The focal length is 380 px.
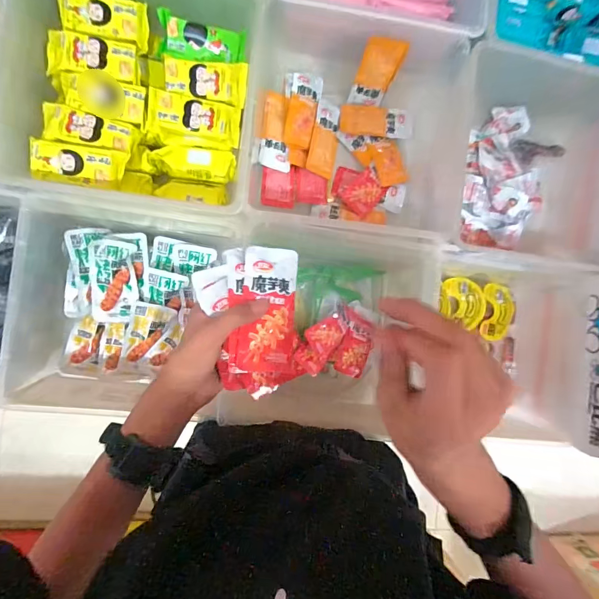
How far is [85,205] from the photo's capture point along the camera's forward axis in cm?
55.5

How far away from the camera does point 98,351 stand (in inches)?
24.37

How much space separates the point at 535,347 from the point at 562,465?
1.603 meters

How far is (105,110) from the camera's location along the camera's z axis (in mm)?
487

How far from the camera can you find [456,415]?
211 mm

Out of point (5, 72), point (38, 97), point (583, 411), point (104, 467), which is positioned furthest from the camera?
point (583, 411)

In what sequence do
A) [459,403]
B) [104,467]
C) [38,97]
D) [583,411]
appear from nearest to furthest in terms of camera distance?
[459,403] → [104,467] → [38,97] → [583,411]

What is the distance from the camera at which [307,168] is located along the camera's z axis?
0.605 m

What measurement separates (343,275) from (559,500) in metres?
2.016

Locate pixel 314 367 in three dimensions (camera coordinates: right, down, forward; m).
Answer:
(0.026, 0.116, 0.641)

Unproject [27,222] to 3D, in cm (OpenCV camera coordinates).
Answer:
(-36.9, -10.4, 50.9)

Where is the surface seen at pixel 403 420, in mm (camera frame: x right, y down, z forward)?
(67, 78, 241)

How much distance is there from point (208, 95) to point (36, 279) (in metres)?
0.366

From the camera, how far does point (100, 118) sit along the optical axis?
48.4 cm

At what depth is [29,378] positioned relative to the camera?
0.603 m

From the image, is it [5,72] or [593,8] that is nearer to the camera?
[5,72]

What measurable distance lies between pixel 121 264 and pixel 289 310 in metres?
0.351

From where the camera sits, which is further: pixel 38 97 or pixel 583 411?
pixel 583 411

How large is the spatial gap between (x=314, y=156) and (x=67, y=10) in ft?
1.197

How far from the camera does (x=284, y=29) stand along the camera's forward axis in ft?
1.913

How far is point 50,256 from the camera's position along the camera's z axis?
1.924 feet

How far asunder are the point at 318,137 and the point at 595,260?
48.6 centimetres
